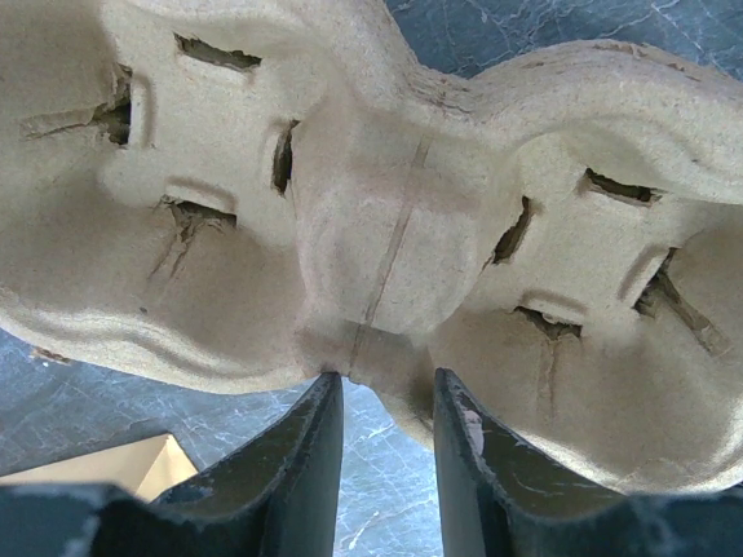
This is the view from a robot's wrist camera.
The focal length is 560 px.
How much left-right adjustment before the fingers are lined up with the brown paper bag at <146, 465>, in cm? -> 10.6 cm to the left
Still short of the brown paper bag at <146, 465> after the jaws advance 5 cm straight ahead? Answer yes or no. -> no
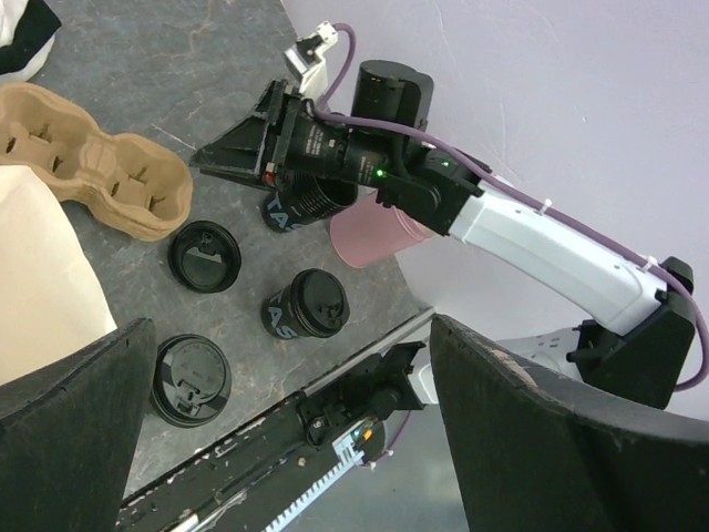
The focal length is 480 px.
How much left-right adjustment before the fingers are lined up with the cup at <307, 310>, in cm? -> 1.7 cm to the right
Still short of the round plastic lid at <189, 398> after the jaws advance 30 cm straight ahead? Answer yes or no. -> no
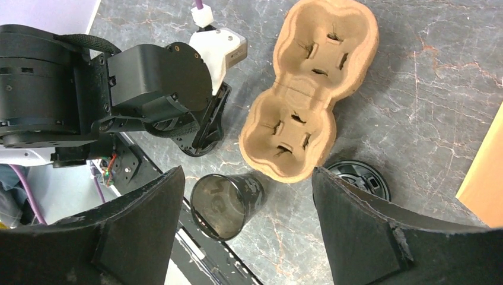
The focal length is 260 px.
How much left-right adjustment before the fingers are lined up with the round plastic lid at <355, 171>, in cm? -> 13.5 cm to the right
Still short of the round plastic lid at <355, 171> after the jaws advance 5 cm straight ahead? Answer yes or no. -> yes
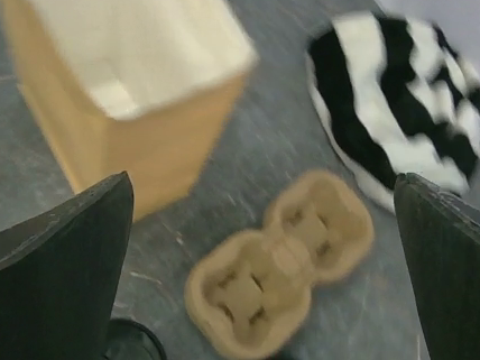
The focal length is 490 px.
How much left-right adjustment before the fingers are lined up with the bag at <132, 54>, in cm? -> 14.2 cm to the left
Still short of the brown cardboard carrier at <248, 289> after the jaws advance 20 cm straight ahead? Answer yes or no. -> no
